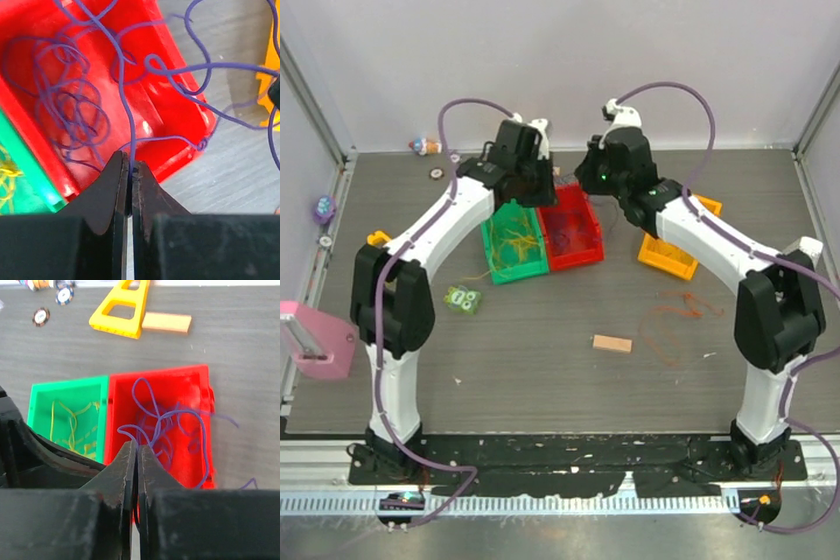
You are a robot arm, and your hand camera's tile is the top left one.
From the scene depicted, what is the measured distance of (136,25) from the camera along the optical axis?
231 mm

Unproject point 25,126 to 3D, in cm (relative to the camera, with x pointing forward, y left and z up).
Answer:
(19.5, 6.8, 0.8)

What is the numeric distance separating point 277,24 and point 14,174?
0.287 metres

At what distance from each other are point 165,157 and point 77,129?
0.261 ft

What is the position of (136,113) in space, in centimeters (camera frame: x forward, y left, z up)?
(30.2, 0.3, 2.4)

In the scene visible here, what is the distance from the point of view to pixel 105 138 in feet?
0.972

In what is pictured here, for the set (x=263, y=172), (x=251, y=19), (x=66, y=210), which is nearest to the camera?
(x=66, y=210)

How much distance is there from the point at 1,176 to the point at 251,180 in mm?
256

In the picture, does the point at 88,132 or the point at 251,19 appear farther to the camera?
the point at 251,19

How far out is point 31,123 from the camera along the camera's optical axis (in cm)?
19.7

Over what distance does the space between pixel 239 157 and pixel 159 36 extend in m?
0.187

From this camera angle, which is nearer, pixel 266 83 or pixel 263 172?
pixel 266 83

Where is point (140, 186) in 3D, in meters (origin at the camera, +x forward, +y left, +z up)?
(0.104, 0.000, -0.015)

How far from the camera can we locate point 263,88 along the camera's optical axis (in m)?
0.344

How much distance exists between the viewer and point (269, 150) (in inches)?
14.49

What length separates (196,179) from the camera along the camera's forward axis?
0.340 m

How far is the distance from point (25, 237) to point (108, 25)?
251mm

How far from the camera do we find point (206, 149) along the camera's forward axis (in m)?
0.339

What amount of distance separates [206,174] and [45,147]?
19.2 cm

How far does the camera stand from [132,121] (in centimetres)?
30.0

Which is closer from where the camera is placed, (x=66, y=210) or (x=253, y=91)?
(x=66, y=210)

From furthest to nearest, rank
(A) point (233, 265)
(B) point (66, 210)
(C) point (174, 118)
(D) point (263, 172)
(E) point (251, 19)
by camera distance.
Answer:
(D) point (263, 172) > (E) point (251, 19) > (C) point (174, 118) > (B) point (66, 210) > (A) point (233, 265)

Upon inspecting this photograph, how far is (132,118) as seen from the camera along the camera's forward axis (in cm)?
30.0
